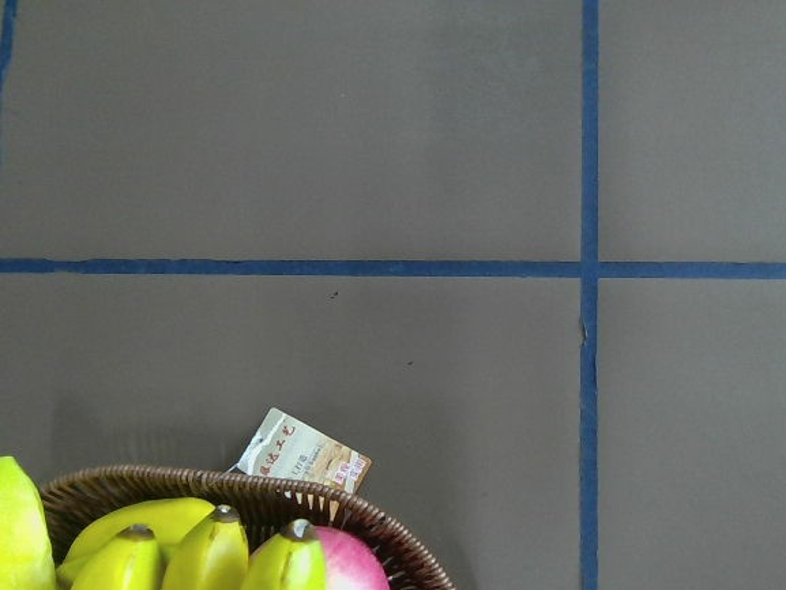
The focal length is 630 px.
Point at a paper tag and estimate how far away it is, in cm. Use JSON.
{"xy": [289, 450], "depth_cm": 38.5}
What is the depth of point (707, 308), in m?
0.381
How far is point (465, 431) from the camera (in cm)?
38.7
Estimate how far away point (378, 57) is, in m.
0.415
